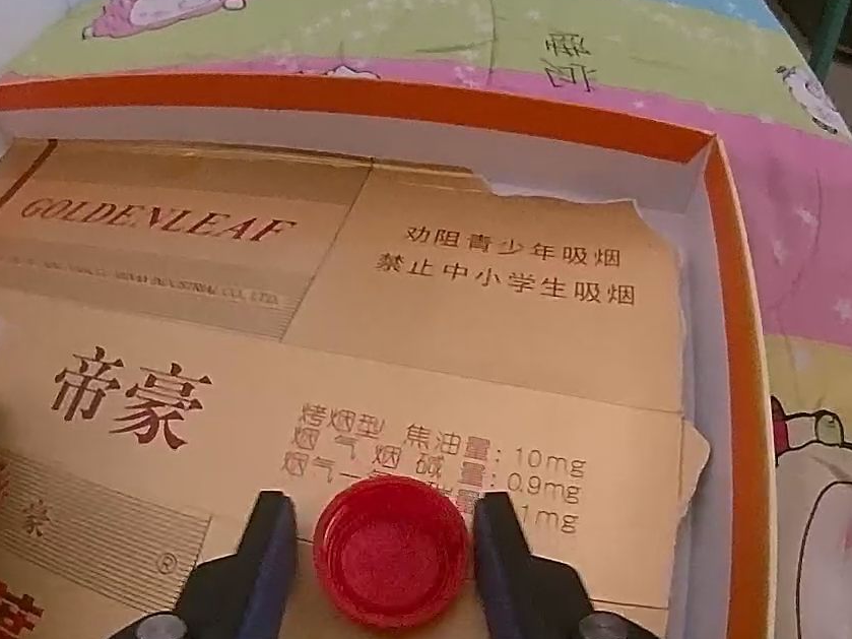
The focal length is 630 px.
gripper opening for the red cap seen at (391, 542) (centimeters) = 2.9
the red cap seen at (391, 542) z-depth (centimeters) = 11.6
